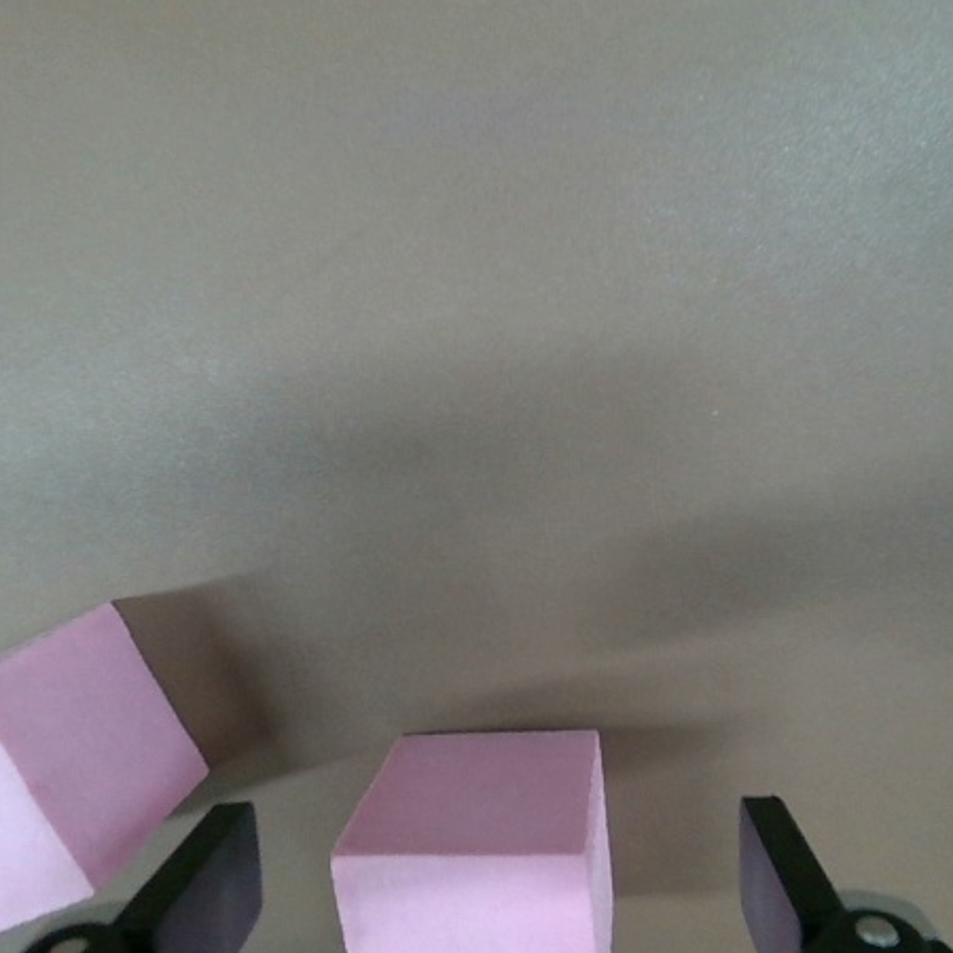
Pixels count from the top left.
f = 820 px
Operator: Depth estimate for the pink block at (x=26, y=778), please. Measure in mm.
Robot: 199
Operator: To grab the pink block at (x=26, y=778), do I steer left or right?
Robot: left
